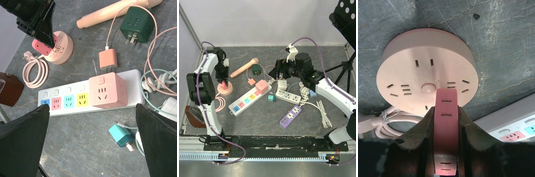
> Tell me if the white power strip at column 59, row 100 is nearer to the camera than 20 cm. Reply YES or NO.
NO.
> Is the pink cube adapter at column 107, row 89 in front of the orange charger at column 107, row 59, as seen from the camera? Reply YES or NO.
YES.
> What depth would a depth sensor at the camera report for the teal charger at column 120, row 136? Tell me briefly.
31.8 cm, roughly.
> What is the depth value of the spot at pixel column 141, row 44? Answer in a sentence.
That's 38.1 cm.
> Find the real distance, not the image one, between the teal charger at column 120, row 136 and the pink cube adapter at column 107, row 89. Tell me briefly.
Estimated: 9.9 cm.
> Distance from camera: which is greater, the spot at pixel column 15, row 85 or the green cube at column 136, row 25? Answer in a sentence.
I think the spot at pixel column 15, row 85.
